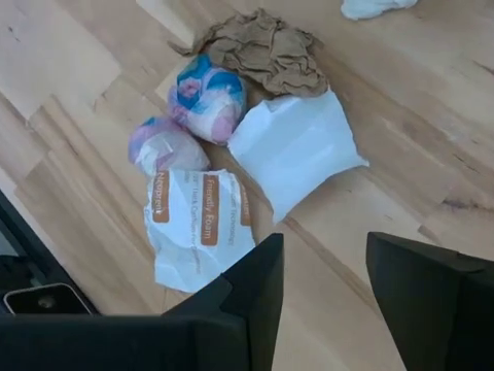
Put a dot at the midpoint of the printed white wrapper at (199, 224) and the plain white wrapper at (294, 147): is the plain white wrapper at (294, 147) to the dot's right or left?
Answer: Right
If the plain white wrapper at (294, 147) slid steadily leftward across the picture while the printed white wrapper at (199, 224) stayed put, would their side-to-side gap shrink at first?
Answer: Yes
